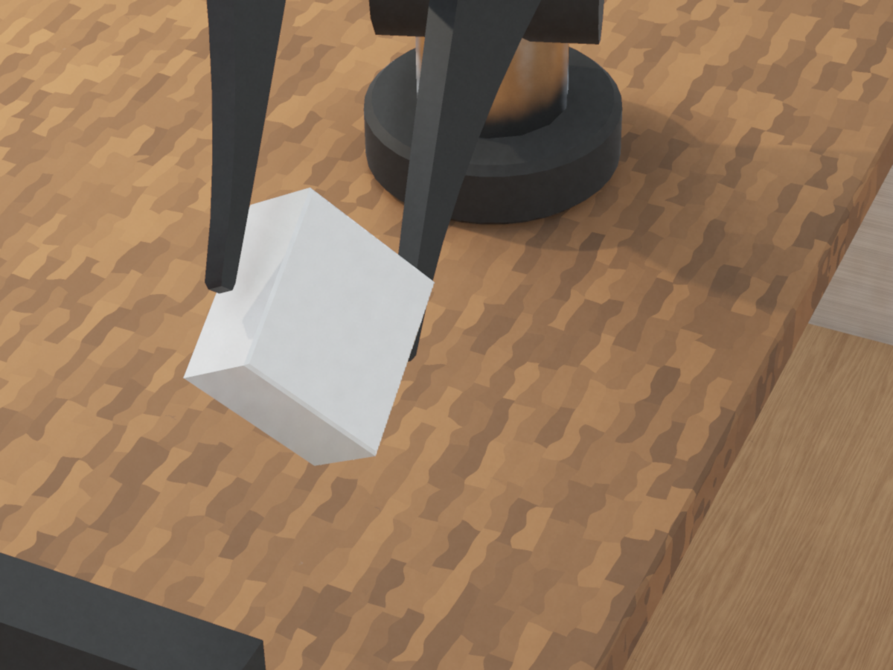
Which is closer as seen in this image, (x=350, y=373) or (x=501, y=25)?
(x=350, y=373)

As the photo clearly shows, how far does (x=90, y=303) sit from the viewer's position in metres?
1.077

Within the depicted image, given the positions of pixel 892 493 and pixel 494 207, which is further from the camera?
pixel 892 493

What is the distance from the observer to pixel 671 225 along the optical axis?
111.8cm

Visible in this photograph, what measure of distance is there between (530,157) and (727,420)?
0.578 feet

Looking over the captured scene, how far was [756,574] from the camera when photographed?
202.5 centimetres

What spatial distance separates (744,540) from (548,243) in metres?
1.000

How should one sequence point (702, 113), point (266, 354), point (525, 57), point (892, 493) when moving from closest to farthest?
point (266, 354), point (525, 57), point (702, 113), point (892, 493)

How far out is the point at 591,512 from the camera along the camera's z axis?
0.962 meters

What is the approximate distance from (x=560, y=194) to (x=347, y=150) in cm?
12.2

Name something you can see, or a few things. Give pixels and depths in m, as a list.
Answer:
- block (312, 330): 0.575 m

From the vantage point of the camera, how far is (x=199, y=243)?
1.112 meters

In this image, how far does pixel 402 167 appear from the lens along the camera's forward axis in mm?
1117

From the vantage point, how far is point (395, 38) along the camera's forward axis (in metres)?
1.255

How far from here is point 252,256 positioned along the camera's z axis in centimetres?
58.5

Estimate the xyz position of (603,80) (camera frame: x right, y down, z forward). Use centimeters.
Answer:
(7.8, -12.7, 115.5)

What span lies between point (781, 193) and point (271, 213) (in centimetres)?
58.7

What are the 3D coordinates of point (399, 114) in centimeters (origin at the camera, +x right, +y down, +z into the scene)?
(-2.3, -10.8, 113.4)
